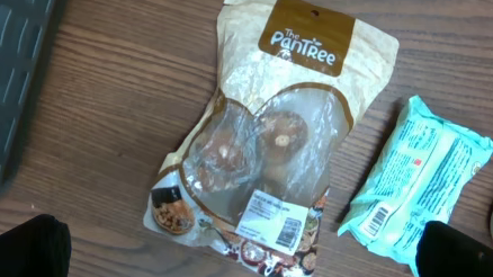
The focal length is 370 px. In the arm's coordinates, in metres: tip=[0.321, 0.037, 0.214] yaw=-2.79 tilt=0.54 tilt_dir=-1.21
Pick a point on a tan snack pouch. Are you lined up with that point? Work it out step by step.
Tan snack pouch: pixel (236, 198)
Going straight down, the gripper lands at: (238, 171)
Error right in the image ≈ -0.001 m
Error up in the image ≈ -0.021 m
Image right, in the arm's axes = (cos(yaw), sin(yaw)) = (cos(-2.79), sin(-2.79)) = (-0.939, -0.344)
Image up, in the arm's axes = (-sin(yaw), cos(yaw)) = (0.344, -0.939)
Move = error right · image right + error up · image up = -0.001 · (-0.939, -0.344) + (-0.021) · (0.344, -0.939) = (-0.006, 0.020) m
New position = tip + move = (0.321, 0.037) + (-0.006, 0.020) = (0.315, 0.057) m
Distance to move = √((-0.006)² + 0.020²) = 0.021 m
Lined up (within 0.02 m)? 0.021 ≥ 0.02, so no
